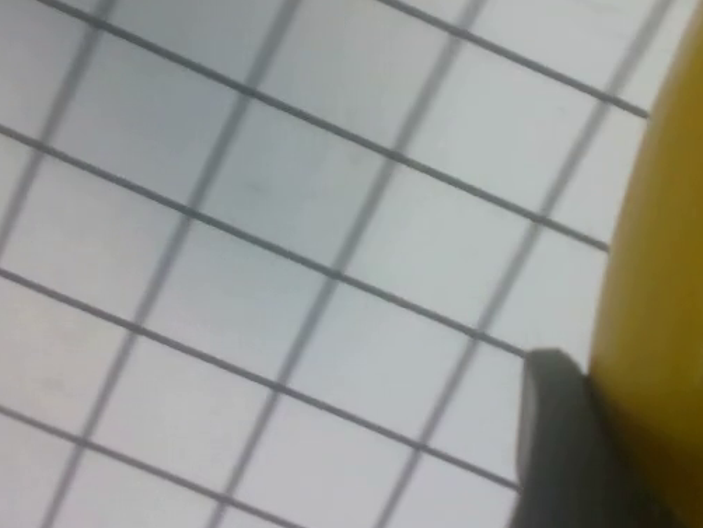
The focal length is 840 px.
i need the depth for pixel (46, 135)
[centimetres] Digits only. 23.9
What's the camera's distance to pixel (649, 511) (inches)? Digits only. 3.0
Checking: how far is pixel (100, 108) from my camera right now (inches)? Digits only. 9.4
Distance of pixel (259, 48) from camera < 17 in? Yes.
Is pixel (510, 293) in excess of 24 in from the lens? No.
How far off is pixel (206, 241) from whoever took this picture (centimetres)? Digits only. 24.9
